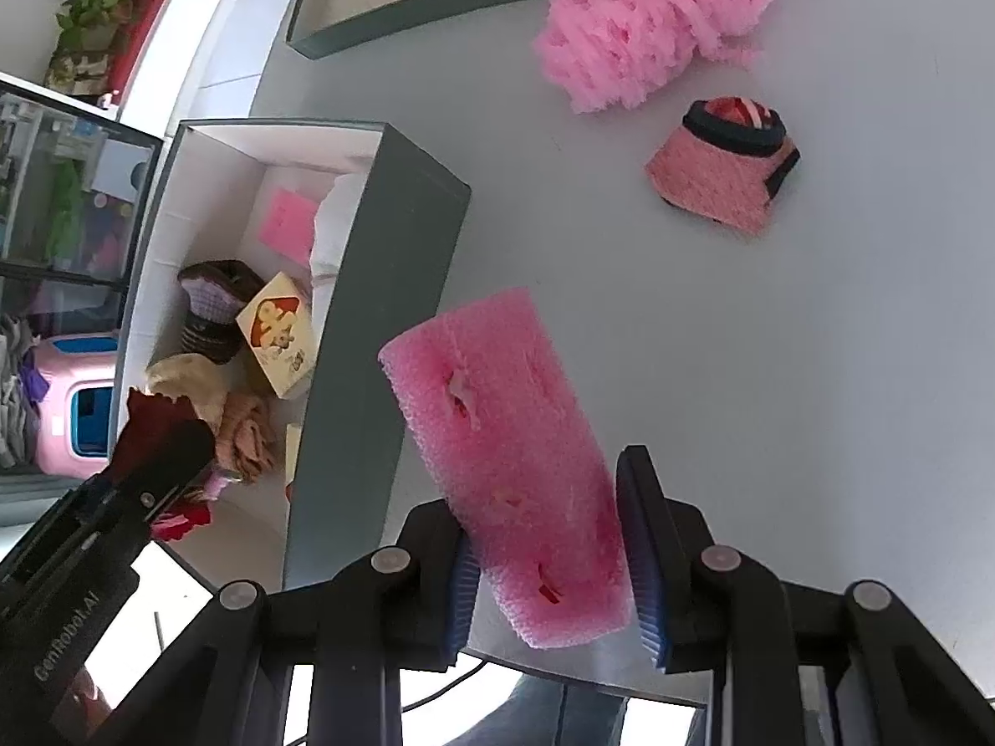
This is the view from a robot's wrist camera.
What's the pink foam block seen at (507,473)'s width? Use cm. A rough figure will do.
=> Roughly 3 cm
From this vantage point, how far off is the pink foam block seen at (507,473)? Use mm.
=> Roughly 92 mm
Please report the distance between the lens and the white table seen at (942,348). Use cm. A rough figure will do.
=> Roughly 22 cm
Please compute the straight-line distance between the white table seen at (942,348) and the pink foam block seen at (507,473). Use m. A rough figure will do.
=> Roughly 0.26 m
